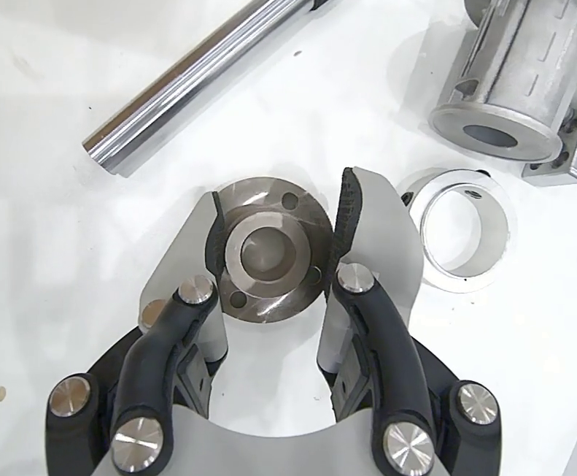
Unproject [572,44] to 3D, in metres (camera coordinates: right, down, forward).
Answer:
(0.092, -0.062, 0.103)

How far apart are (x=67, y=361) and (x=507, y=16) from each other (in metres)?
0.202

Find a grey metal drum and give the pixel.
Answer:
(526, 68)

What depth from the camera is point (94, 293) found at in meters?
0.133

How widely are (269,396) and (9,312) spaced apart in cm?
10.3

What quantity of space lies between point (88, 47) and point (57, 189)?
0.055 metres

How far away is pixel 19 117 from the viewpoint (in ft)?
0.405

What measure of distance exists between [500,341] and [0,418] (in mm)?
208

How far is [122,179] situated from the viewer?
0.429 feet

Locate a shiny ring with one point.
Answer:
[460, 242]

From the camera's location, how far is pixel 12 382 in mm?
131

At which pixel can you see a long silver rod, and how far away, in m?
(295, 3), 0.122 m

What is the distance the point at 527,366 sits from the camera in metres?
0.162

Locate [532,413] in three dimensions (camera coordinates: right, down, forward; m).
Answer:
(0.115, 0.084, 0.164)

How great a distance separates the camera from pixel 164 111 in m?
0.121

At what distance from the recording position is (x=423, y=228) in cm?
14.1

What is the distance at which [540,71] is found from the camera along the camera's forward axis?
10.4 cm

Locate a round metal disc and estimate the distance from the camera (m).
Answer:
(271, 250), 0.106 m
